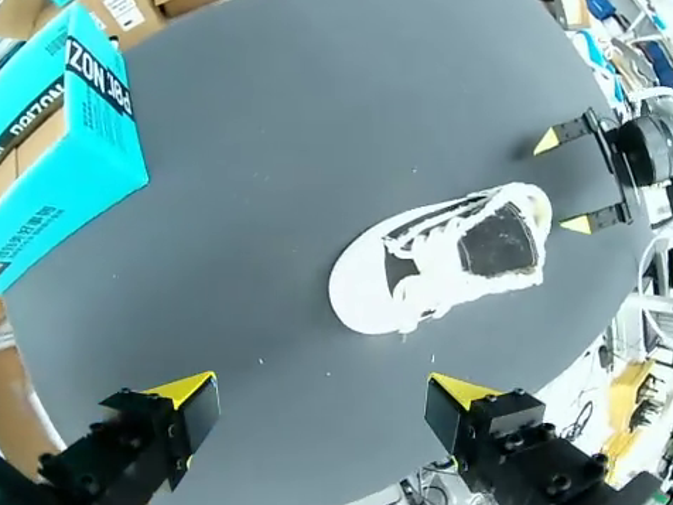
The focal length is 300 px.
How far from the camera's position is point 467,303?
30.8 cm

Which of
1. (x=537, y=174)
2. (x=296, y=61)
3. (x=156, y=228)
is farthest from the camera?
(x=537, y=174)

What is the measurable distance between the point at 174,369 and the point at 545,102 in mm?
626

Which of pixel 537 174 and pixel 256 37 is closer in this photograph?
pixel 256 37

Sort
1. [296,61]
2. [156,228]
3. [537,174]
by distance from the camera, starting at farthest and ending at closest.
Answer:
[537,174]
[296,61]
[156,228]

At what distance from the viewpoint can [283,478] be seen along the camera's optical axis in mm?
275

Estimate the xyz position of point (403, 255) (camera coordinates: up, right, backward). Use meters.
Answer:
(-0.002, 0.055, -0.239)

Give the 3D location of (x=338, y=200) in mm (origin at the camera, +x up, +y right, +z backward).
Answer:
(53, 2, -297)

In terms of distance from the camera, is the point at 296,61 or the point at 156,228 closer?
the point at 156,228

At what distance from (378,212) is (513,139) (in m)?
0.226

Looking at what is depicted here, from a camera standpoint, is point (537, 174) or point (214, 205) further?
point (537, 174)

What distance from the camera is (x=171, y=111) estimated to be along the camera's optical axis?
0.927ft

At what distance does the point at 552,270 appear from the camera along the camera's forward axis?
12.82 inches

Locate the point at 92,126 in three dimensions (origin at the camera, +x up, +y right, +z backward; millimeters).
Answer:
(110, -199, -169)

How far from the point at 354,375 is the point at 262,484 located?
0.610 feet

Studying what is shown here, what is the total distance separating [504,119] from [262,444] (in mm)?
502

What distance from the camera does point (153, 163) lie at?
0.911 feet

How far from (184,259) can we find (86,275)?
5.53 inches

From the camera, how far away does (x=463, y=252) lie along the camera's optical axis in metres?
0.222

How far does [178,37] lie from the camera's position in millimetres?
287

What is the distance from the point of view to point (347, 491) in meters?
0.283

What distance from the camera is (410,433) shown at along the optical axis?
0.969 feet

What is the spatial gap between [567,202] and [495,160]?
0.475 ft
